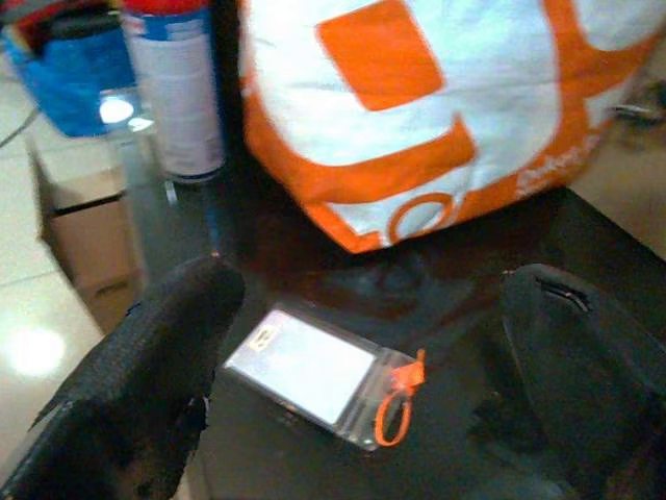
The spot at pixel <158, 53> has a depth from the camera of 28 centimeters.
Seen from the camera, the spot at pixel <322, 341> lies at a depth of 26 centimeters.
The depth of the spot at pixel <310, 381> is 24 centimeters.
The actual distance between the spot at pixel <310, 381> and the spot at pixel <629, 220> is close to 32 centimeters.
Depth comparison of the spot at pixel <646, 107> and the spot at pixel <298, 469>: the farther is the spot at pixel <646, 107>.
